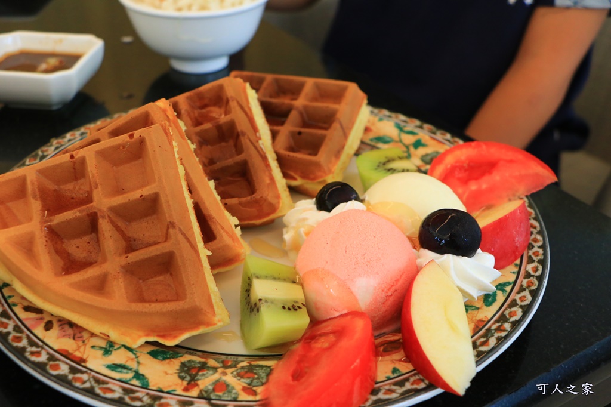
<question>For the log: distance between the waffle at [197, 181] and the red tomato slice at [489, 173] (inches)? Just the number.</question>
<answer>6.4</answer>
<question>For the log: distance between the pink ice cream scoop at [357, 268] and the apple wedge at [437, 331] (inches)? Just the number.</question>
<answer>2.0</answer>
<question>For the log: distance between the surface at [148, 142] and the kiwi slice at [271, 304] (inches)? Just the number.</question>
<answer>4.0</answer>
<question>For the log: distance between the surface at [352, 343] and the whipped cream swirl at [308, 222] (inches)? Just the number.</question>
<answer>4.0</answer>
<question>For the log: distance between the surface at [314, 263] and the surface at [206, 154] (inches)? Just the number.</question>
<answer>4.6</answer>
